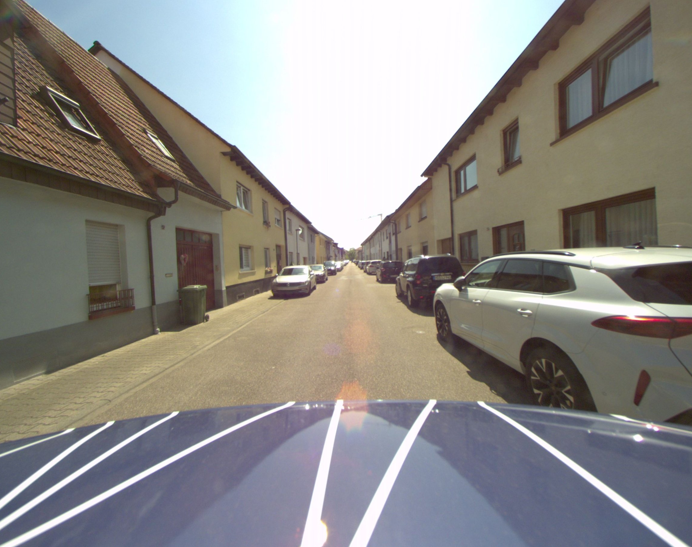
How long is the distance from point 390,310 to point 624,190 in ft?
20.4

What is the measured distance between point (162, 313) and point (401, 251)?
23.6 m

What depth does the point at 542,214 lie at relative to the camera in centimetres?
687

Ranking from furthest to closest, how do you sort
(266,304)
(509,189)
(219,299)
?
1. (266,304)
2. (219,299)
3. (509,189)

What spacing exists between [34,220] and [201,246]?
19.8 feet

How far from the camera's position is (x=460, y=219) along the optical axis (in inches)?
468

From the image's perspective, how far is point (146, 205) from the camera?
5960 mm

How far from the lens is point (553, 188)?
6428 millimetres

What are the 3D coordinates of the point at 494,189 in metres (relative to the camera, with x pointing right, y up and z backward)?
(4.84, 2.74, -8.99)

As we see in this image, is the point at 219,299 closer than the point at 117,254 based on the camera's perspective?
No

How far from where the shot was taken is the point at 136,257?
6.25m

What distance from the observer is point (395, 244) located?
29477 mm

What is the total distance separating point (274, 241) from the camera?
58.3 feet

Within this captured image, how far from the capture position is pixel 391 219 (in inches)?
1063

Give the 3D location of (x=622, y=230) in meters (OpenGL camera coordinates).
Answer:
(5.40, 0.85, -5.45)

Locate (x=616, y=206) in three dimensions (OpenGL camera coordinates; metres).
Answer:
(4.82, 1.20, -4.97)

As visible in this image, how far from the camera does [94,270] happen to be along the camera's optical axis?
17.5 feet

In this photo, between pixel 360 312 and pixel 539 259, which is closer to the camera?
pixel 539 259

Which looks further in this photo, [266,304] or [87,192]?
[266,304]

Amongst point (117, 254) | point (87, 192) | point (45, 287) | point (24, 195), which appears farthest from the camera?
point (117, 254)

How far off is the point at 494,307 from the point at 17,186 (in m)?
6.69

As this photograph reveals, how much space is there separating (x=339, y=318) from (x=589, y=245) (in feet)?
20.5

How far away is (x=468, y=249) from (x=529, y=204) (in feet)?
16.8
